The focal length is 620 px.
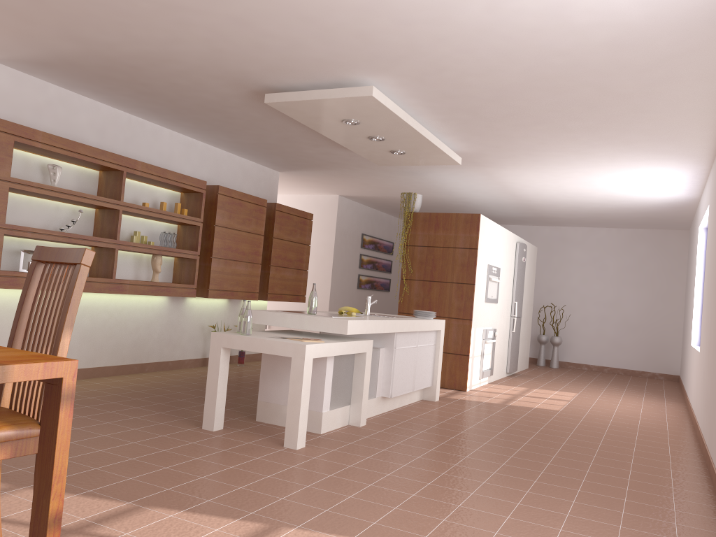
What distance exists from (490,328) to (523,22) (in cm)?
495

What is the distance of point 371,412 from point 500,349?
147 inches

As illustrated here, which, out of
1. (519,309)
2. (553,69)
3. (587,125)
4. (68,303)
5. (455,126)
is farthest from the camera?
(519,309)

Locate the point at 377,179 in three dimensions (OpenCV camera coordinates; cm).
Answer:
(25, -117, 814)

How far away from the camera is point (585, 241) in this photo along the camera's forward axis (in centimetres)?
1096

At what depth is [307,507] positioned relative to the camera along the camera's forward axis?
111 inches

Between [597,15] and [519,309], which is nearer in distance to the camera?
[597,15]

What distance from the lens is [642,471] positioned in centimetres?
401

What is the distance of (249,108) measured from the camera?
5367 mm

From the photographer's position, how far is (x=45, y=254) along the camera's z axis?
7.26 ft

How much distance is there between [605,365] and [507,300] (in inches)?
131

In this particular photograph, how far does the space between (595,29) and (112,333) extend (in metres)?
4.80

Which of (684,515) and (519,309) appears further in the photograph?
(519,309)

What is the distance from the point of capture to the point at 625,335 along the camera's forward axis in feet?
34.6

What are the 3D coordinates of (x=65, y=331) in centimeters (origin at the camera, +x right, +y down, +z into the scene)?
(-95, 21, 202)

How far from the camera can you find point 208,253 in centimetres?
657

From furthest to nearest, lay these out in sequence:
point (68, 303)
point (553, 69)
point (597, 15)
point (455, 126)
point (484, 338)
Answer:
point (484, 338), point (455, 126), point (553, 69), point (597, 15), point (68, 303)

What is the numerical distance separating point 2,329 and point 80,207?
119 centimetres

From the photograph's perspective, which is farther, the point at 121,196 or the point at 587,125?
the point at 121,196

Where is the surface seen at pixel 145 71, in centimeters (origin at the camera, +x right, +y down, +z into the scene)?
(-158, -147, 463)

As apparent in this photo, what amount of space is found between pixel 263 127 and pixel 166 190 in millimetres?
1220

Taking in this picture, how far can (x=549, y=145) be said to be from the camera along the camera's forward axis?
5.70m

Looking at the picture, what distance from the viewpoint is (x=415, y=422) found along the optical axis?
4946 millimetres
